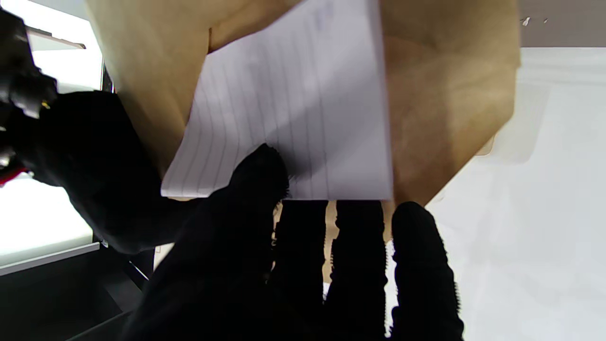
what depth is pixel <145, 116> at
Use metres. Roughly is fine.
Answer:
0.13 metres.
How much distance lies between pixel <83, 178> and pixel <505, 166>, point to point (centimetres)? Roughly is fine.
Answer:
Estimated: 49 centimetres.
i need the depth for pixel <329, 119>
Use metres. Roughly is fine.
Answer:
Its depth is about 0.11 metres.
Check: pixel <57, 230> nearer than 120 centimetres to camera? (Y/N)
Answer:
N.
